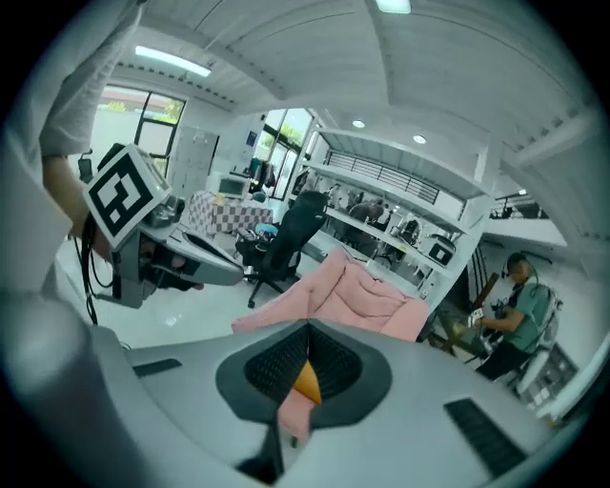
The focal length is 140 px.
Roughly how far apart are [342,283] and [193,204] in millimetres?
1828

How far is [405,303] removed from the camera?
2.035ft

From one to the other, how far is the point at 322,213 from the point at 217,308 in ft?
3.90

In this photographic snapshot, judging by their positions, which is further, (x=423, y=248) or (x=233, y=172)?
(x=233, y=172)

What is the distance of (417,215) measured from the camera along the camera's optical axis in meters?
1.43

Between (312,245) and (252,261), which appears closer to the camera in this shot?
(252,261)

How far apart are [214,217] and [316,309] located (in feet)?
3.90

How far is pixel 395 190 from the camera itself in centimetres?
107.8

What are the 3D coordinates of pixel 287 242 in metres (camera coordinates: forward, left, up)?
(1.055, 0.144, 0.038)

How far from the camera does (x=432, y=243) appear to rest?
1088mm

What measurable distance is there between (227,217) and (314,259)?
136.7cm

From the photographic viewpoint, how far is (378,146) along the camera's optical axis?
115.2 cm

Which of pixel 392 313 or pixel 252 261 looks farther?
pixel 252 261

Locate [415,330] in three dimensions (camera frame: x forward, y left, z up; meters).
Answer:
(0.493, -0.477, -0.364)

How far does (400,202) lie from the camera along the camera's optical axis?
1.40 metres

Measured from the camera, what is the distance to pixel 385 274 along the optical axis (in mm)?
1496

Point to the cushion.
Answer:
(307, 382)

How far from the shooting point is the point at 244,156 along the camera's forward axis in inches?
153.03
